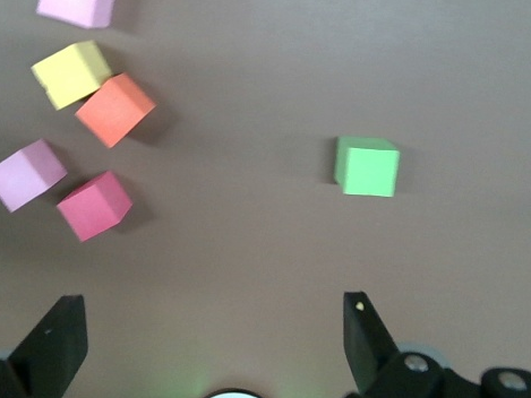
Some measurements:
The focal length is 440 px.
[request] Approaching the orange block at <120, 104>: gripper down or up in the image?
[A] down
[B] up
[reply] [B]
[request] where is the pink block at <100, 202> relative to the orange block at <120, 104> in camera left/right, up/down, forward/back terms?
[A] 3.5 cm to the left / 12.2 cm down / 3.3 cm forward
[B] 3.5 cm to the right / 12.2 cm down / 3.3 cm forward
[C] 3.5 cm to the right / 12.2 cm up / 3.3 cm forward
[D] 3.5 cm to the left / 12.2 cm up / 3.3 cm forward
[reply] [A]
